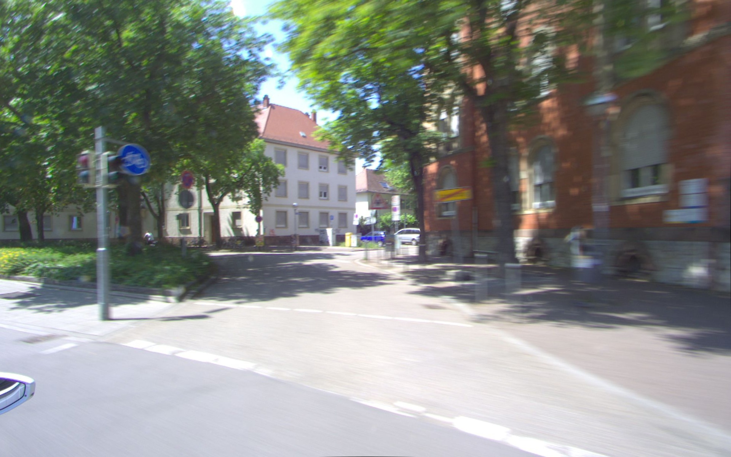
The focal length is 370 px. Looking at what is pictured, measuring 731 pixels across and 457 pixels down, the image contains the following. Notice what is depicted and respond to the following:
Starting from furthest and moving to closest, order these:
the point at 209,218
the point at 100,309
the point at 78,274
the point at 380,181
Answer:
the point at 380,181
the point at 209,218
the point at 78,274
the point at 100,309

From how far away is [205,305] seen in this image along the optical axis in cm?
825

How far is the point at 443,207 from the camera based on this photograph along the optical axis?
21.0m

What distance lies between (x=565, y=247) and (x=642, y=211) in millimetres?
3385

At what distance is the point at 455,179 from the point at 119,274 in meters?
15.2

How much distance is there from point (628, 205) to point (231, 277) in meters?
12.4

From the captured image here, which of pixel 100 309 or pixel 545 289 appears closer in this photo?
pixel 100 309

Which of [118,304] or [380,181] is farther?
[380,181]

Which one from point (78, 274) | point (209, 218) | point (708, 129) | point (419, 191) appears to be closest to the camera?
point (708, 129)

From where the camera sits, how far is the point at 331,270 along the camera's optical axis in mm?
15244

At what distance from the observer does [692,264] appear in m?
8.23

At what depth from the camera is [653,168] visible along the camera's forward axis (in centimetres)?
966

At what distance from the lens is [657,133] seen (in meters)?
9.46

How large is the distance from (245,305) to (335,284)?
337cm

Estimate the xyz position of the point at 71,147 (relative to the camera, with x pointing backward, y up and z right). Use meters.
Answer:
(-10.46, 2.36, -8.24)

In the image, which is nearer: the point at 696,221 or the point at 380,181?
the point at 696,221

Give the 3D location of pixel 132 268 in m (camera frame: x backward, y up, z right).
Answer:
(-10.11, -0.85, -6.31)

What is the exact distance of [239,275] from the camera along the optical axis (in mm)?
13901

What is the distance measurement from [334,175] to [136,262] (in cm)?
3309

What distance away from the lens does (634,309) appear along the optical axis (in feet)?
21.5

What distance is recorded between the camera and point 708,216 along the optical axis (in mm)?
7941

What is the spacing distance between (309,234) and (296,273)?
2680 cm

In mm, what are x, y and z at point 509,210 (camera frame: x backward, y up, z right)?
(-10574, 690, 4065)
